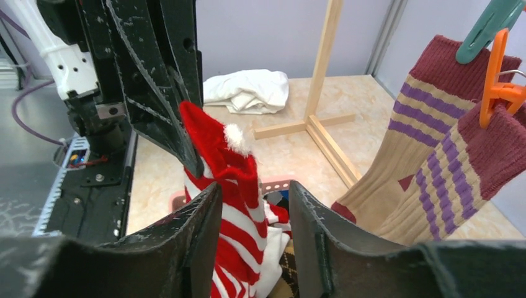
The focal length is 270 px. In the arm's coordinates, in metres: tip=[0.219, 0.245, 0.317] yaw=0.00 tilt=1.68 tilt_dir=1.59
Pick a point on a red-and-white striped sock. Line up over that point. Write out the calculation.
Red-and-white striped sock: pixel (254, 220)
Where the gripper would land: (256, 187)
Error right in the picture ≈ 0.002 m
Error up in the picture ≈ -0.005 m
Picture right, in the arm's axes = (cos(yaw), sin(yaw)) = (cos(0.00), sin(0.00)) = (1.000, 0.000)
Picture up, in the arm's axes = (-sin(yaw), cos(yaw)) = (0.000, 1.000)
Move = error right × picture right + error up × picture up = 0.002 × (1.000, 0.000) + (-0.005) × (0.000, 1.000) = (0.002, -0.005) m
Goal = tip + move = (0.219, 0.245) + (0.002, -0.005) = (0.221, 0.240) m
Length of the move = √(0.002² + (-0.005)²) = 0.005 m
Lined up before the move (within 0.02 m)? 0.005 < 0.02, so yes
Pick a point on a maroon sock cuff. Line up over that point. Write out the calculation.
Maroon sock cuff: pixel (495, 149)
Where the gripper would land: (256, 187)
Error right in the picture ≈ 0.140 m
Error up in the picture ≈ 0.020 m
Picture right, in the arm's axes = (cos(yaw), sin(yaw)) = (cos(0.00), sin(0.00)) = (1.000, 0.000)
Picture up, in the arm's axes = (-sin(yaw), cos(yaw)) = (0.000, 1.000)
Move = error right × picture right + error up × picture up = 0.140 × (1.000, 0.000) + 0.020 × (0.000, 1.000) = (0.140, 0.020) m
Goal = tip + move = (0.219, 0.245) + (0.140, 0.020) = (0.359, 0.265) m
Length of the move = √(0.140² + 0.020²) = 0.141 m
Lined up before the move (within 0.02 m)? 0.141 ≥ 0.02, so no
